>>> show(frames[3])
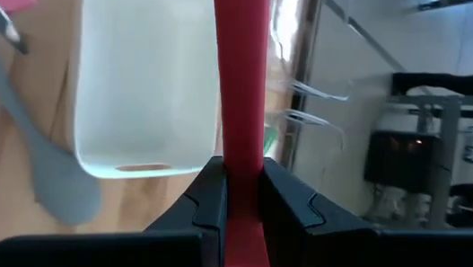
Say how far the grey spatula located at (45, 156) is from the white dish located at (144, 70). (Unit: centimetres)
Somewhere around 13.8 cm.
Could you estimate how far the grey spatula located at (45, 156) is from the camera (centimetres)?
Estimated at 27.3 cm.
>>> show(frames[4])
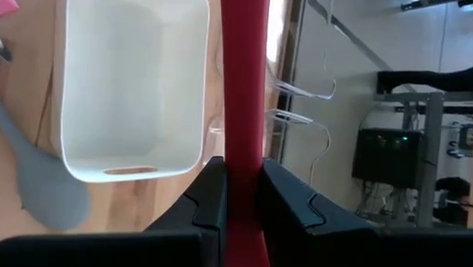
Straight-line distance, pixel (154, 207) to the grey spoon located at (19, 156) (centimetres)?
~16.5 cm
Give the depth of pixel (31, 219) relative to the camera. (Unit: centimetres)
Approximately 27.5 cm.
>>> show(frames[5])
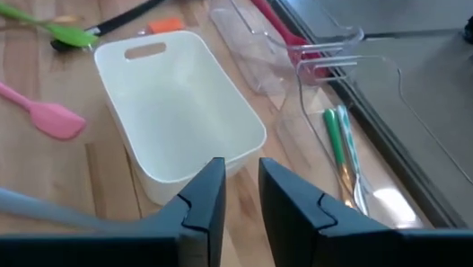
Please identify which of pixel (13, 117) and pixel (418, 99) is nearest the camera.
That would be pixel (13, 117).
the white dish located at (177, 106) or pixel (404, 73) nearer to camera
The white dish located at (177, 106) is nearer the lens.
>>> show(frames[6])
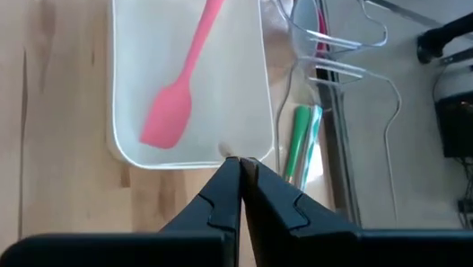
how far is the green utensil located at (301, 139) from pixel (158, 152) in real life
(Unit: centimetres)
The distance is about 18.9 cm.
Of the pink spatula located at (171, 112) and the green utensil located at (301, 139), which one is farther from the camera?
The green utensil is the farther one.
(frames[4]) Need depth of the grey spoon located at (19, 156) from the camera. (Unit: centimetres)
The grey spoon located at (19, 156) sits about 26.3 cm away.
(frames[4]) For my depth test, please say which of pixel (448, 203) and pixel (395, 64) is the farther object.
Pixel (395, 64) is farther.
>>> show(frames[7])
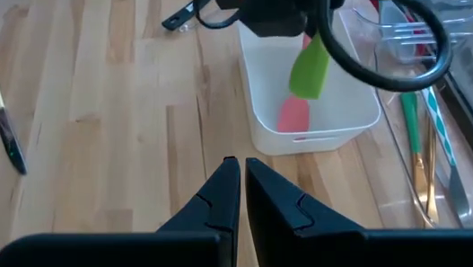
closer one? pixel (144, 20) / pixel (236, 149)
Closer: pixel (236, 149)
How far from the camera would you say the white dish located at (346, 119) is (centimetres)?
It's roughly 38.8 cm from the lens.
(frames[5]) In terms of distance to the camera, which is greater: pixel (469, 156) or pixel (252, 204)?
Pixel (469, 156) is more distant.
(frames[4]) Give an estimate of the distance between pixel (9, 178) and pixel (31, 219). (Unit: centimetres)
They're about 4.6 cm apart.
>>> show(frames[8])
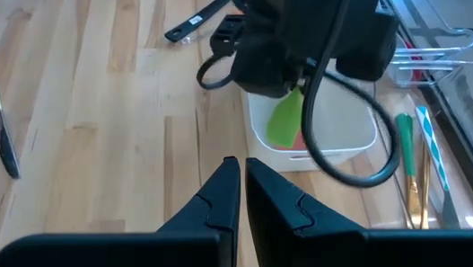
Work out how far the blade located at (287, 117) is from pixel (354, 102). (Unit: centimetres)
Close to 8.6 cm.
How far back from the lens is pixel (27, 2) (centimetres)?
Looks like 47.2 cm.
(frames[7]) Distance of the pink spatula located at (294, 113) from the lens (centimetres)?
Around 38.9 cm.
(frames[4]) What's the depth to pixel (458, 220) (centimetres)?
The camera is 247.0 cm from pixel (458, 220).
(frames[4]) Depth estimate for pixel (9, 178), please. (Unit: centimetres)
25.9 cm or so.
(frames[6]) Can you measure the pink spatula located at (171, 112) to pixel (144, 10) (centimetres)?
Approximately 11.4 cm.
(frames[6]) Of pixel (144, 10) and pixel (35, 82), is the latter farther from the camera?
No
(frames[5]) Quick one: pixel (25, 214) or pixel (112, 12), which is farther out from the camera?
Pixel (112, 12) is further.
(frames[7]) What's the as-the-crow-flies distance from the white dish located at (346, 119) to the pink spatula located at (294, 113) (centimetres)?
Close to 6.7 cm.
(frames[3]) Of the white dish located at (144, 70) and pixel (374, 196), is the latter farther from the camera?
Yes
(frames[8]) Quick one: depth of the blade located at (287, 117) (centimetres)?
About 35.9 cm from the camera.
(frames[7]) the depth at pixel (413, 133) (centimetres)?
Its depth is about 40.6 cm.
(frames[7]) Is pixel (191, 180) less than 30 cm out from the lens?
No
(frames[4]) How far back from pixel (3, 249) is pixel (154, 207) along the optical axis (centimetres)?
I'd say 33.9 cm.
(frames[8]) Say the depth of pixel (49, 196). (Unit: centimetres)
32.9 cm or so.
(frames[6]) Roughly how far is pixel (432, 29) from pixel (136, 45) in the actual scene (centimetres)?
roughly 294.7 cm
